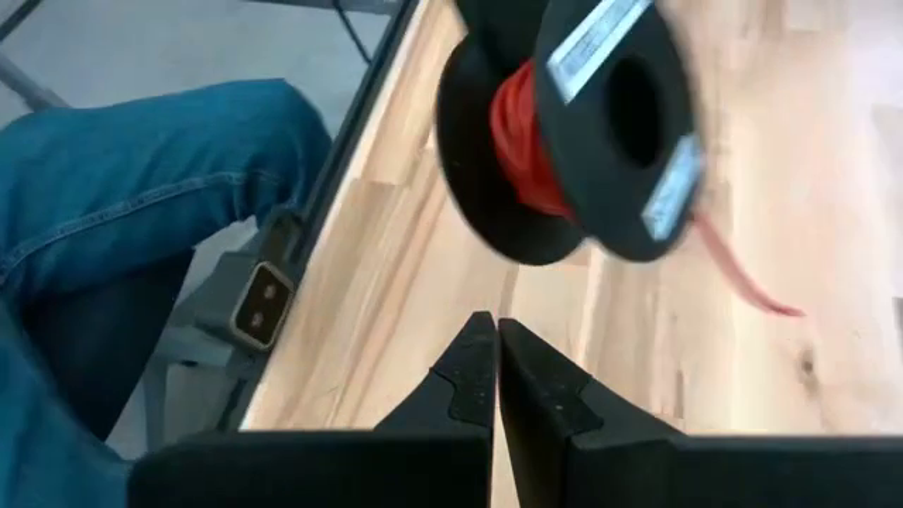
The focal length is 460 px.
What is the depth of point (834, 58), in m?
0.355
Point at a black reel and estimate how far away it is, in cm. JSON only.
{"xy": [610, 78], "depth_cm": 8.8}
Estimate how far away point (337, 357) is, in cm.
28.2
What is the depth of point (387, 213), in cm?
32.5
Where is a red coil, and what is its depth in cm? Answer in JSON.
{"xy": [525, 162], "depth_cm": 9.5}
